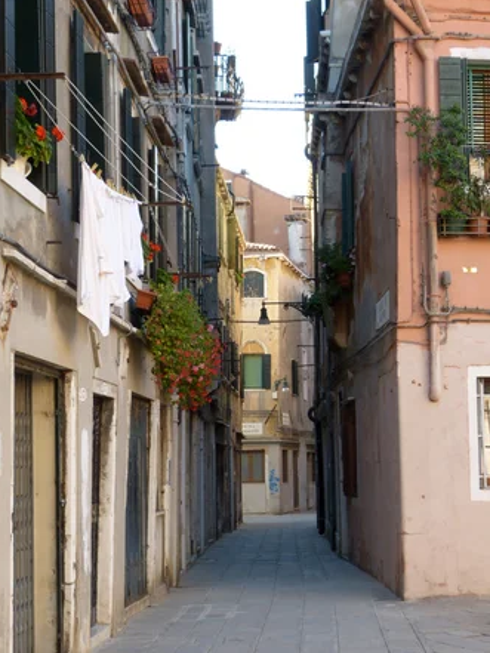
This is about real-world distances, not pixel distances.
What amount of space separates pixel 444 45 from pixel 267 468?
31.9 m

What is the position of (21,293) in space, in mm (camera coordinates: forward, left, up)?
(8004, 1464, 213)

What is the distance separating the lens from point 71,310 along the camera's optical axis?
952cm

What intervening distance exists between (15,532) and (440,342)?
584 cm

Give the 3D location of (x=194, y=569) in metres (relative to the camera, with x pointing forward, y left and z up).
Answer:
(18.60, 0.77, -3.73)

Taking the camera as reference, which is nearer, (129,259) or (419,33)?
(129,259)

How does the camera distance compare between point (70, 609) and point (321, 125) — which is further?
point (321, 125)

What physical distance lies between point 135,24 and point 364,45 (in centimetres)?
323

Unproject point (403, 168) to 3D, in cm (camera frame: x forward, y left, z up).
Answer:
(1316, -171, 171)

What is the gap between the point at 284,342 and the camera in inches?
1829

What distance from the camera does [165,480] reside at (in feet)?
50.5

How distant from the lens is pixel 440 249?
43.1 feet

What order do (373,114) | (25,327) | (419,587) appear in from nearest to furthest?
(25,327) < (419,587) < (373,114)

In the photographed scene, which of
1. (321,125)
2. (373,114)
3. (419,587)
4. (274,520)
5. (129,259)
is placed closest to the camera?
(129,259)

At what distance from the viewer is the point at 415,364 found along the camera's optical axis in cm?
1299

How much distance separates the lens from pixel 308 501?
49.1 m

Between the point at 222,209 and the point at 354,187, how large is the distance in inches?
563

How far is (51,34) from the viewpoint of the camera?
8.57m

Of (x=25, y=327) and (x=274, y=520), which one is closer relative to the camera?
(x=25, y=327)

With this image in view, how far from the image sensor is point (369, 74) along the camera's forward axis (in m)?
15.3

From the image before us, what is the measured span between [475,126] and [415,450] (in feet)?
11.9

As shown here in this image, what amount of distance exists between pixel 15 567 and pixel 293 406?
3858 cm

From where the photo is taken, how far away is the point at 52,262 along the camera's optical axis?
8.97 metres
